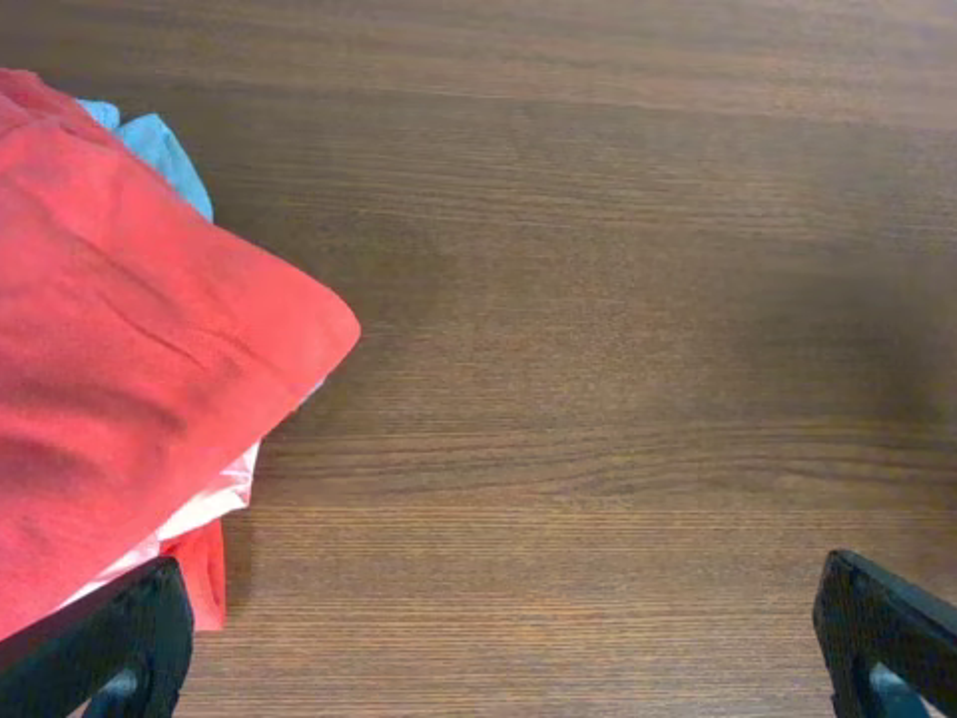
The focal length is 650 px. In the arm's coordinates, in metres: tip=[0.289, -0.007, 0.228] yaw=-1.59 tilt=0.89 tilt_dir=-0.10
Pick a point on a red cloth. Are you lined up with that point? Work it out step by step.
Red cloth: at (100, 342)
Spot straight below the gripper: (453, 633)
Gap right in the image ~ -0.135 m
Gap up in the image ~ 0.091 m
Image right, in the arm's axes = (cos(yaw), sin(yaw)) = (cos(-1.59), sin(-1.59)) = (-0.019, -1.000)
Image up, in the arm's axes = (-sin(yaw), cos(yaw)) = (1.000, -0.019)
Move = gap right * image right + gap up * image up = -0.135 * (-0.019, -1.000) + 0.091 * (1.000, -0.019) = (0.094, 0.133) m
New position = tip + move = (0.289, -0.007) + (0.094, 0.133) = (0.383, 0.126) m
Distance to move = sqrt(0.094**2 + 0.133**2) = 0.163 m
Lined up (within 0.02 m)? 0.163 >= 0.02, so no
